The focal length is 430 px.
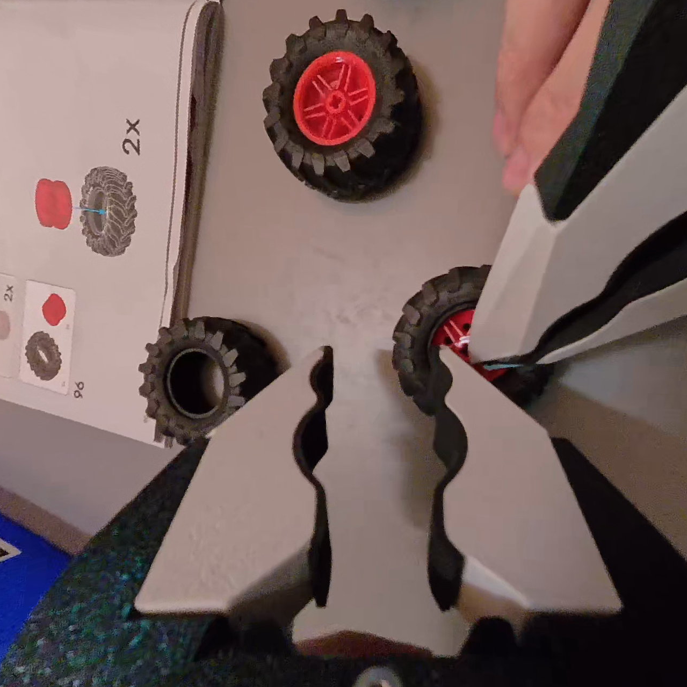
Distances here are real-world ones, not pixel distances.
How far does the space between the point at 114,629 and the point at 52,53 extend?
26.1cm

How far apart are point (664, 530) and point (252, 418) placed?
0.151 m

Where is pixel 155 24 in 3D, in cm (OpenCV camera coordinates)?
(-7.7, -13.0, 20.9)

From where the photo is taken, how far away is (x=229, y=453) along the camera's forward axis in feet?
0.300

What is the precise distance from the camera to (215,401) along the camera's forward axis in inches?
8.16

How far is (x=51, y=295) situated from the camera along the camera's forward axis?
0.791 ft

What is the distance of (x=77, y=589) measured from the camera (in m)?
0.065

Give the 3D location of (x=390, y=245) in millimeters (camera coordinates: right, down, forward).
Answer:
(20, -38, 180)

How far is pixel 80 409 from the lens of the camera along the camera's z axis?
0.235 metres

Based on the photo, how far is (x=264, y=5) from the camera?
202 mm

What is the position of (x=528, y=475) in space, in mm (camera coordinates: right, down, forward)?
(37, 27, 81)

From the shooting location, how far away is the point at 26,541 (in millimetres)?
239

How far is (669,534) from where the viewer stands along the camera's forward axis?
139 mm

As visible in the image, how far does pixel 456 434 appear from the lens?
0.314 ft
